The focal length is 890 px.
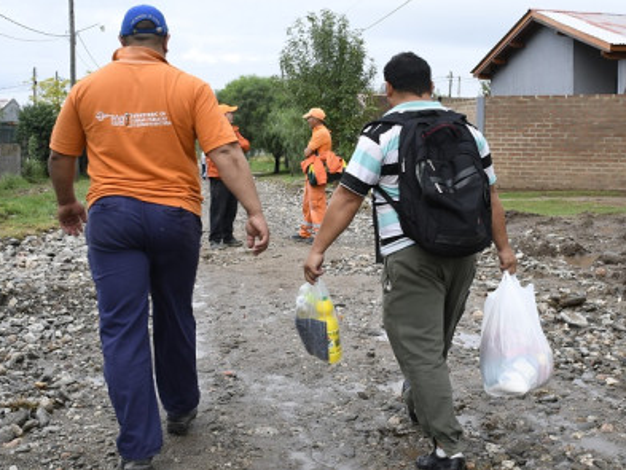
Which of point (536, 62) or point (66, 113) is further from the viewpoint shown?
point (536, 62)

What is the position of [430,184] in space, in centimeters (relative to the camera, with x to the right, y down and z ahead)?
(48, -21, 361)

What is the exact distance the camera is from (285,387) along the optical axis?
5263 millimetres

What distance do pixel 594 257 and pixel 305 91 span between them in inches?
742

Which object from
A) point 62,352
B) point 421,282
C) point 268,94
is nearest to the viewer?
point 421,282

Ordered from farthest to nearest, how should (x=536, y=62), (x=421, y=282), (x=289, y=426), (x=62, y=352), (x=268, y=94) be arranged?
(x=268, y=94)
(x=536, y=62)
(x=62, y=352)
(x=289, y=426)
(x=421, y=282)

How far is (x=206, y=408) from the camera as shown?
16.1 ft

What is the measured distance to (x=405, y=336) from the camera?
12.7 ft

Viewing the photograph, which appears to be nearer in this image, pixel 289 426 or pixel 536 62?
pixel 289 426

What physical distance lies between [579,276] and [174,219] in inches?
235

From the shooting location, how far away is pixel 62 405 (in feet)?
16.5

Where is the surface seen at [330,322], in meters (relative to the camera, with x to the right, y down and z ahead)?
(0.08, 0.41, 4.18)

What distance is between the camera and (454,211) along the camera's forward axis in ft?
11.9

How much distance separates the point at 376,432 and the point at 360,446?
0.20m

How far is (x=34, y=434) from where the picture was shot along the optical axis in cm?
458

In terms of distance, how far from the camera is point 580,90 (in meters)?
21.2

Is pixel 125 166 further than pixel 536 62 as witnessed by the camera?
No

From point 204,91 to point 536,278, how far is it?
5.69 m

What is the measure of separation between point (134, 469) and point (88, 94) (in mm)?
1592

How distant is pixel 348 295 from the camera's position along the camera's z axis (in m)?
8.03

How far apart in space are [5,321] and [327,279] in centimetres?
302

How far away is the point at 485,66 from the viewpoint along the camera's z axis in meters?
26.0

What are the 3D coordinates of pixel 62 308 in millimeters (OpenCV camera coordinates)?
(-2113, 620, 7851)
